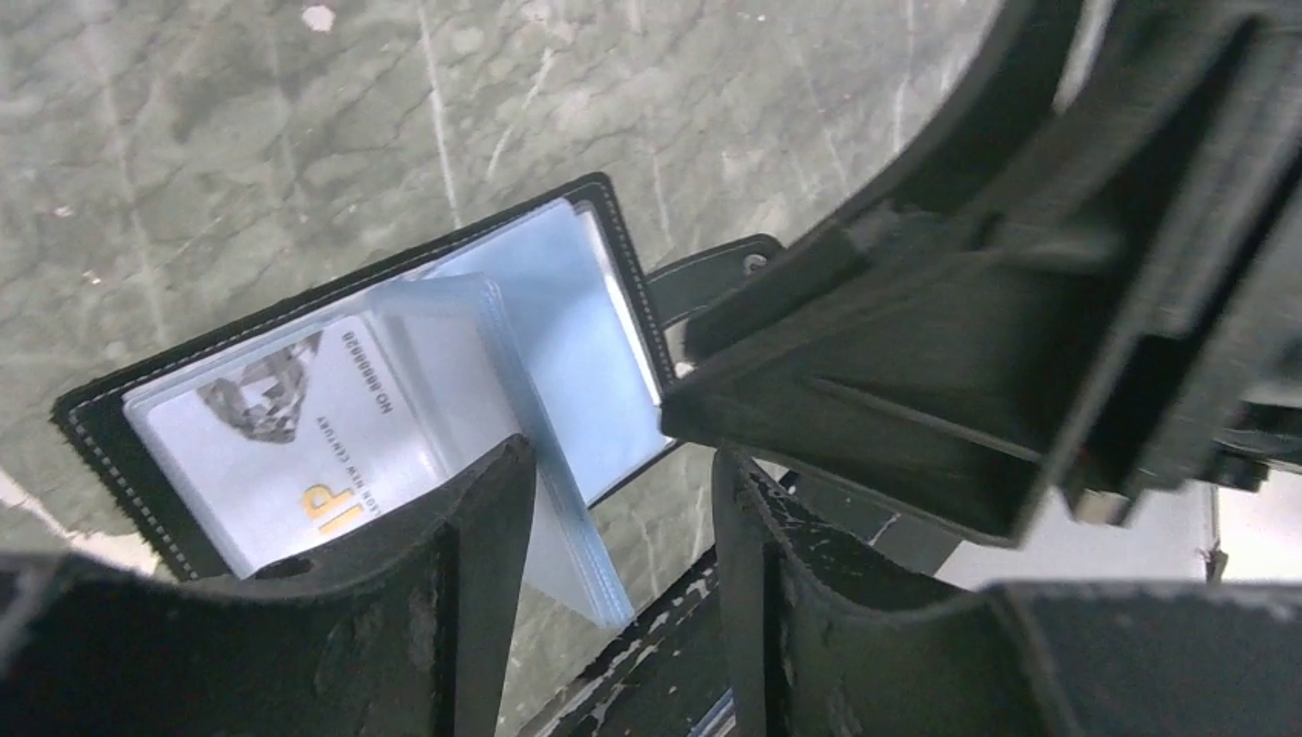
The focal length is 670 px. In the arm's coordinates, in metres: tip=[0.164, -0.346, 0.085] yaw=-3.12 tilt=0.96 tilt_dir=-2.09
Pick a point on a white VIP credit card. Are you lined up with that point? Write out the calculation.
White VIP credit card: pixel (283, 436)
Going straight down, the gripper lands at: (485, 405)
Gap right in the image ≈ -0.059 m
Gap up in the image ≈ -0.003 m
Image right, in the arm's axes = (cos(yaw), sin(yaw)) = (cos(-3.12), sin(-3.12)) = (-1.000, -0.022)
Image up, in the arm's axes = (-sin(yaw), cos(yaw)) = (0.022, -1.000)
Move = gap right × image right + gap up × image up = -0.059 × (-1.000, -0.022) + (-0.003) × (0.022, -1.000) = (0.059, 0.004) m
Goal = tip + move = (0.164, -0.346) + (0.059, 0.004) = (0.223, -0.342) m
Length of the move = √(0.059² + 0.004²) = 0.059 m
Lined up (within 0.02 m)? 0.059 ≥ 0.02, so no
